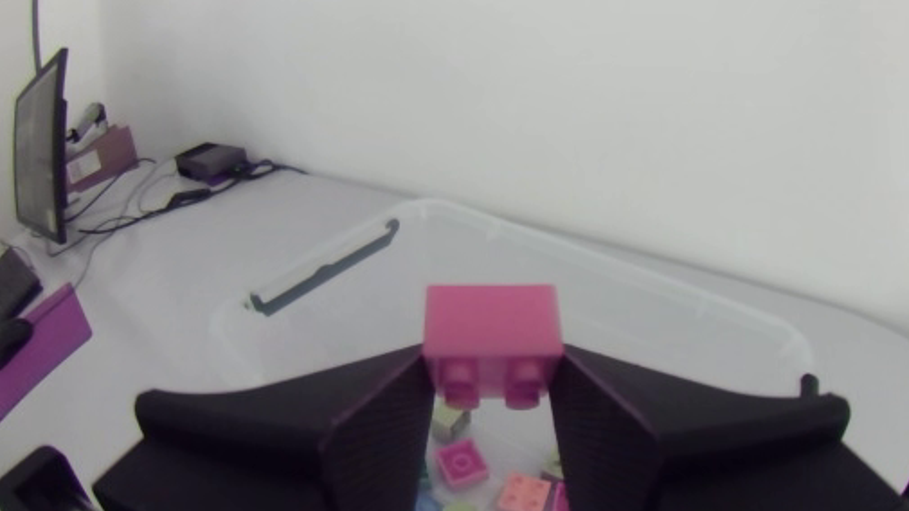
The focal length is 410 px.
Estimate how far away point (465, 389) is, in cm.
9.6
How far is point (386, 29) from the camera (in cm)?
57.9
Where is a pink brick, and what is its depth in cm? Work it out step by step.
Position in the image: (492, 339)
Edges: (423, 348), (562, 346)
Size in pixels = √((562 - 423)² + (348 - 346)²) = 139 px
Real size ≈ 3.3 cm
Distance from the camera = focal length × real size / size in pixels = 410 × 3.3 / 139 = 9.7 cm
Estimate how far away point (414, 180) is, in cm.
70.4
